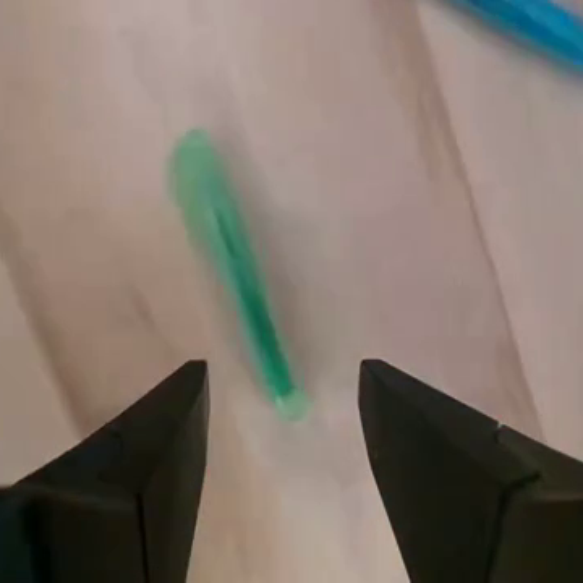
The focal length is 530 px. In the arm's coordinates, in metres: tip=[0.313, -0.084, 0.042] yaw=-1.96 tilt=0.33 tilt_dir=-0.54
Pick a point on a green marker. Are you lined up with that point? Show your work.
Green marker: at (235, 266)
Going straight down, the gripper lands at: (265, 355)
Offset right in the image ≈ -0.010 m
Offset up in the image ≈ 0.027 m
Image right, in the arm's axes = (cos(yaw), sin(yaw)) = (cos(-1.96), sin(-1.96)) = (-0.379, -0.925)
Image up, in the arm's axes = (-sin(yaw), cos(yaw)) = (0.925, -0.379)
Move = offset right * image right + offset up * image up = -0.010 * (-0.379, -0.925) + 0.027 * (0.925, -0.379) = (0.029, -0.001) m
New position = tip + move = (0.313, -0.084) + (0.029, -0.001) = (0.342, -0.085) m
Distance to move = sqrt(0.029^2 + (-0.001)^2) = 0.029 m
Lined up (within 0.02 m)? 0.029 >= 0.02, so no
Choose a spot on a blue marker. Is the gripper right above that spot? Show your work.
Blue marker: at (536, 29)
Going straight down, the gripper lands at: (265, 355)
Offset right in the image ≈ 0.079 m
Offset up in the image ≈ 0.097 m
Image right, in the arm's axes = (cos(yaw), sin(yaw)) = (cos(-1.96), sin(-1.96)) = (-0.379, -0.925)
Image up, in the arm's axes = (-sin(yaw), cos(yaw)) = (0.925, -0.379)
Move = offset right * image right + offset up * image up = 0.079 * (-0.379, -0.925) + 0.097 * (0.925, -0.379) = (0.060, -0.110) m
New position = tip + move = (0.313, -0.084) + (0.060, -0.110) = (0.373, -0.194) m
Distance to move = sqrt(0.060^2 + (-0.110)^2) = 0.125 m
Lined up (within 0.02 m)? 0.125 >= 0.02, so no
